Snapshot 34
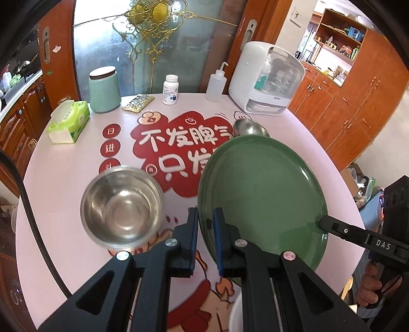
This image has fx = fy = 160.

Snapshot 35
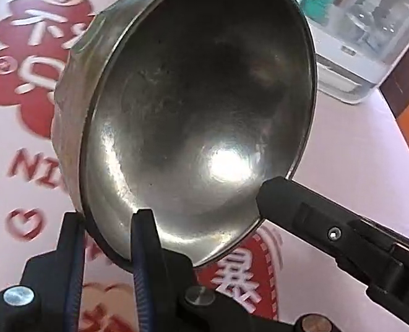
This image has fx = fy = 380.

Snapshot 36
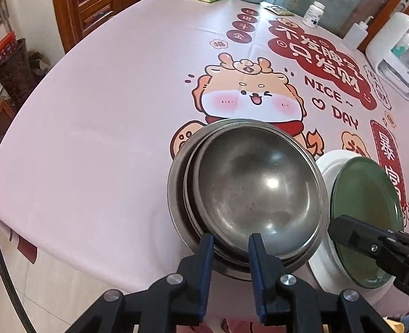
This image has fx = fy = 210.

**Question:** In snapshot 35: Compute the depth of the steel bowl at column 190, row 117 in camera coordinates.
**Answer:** 0.157 m

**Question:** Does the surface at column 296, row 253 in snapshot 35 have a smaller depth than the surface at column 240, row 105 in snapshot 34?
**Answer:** yes

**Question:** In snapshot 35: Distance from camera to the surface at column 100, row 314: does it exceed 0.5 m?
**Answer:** no

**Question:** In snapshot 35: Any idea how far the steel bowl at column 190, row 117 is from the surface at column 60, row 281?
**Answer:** 0.091 m

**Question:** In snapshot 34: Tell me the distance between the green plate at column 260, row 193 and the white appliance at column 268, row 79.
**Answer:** 0.535 m

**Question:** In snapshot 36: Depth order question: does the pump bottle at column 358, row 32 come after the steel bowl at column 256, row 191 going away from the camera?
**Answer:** yes

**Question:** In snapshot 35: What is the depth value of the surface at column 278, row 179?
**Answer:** 0.163 m

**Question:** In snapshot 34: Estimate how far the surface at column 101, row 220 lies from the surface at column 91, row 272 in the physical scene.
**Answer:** 0.105 m

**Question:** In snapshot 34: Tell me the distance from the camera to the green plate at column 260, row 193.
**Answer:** 0.163 m

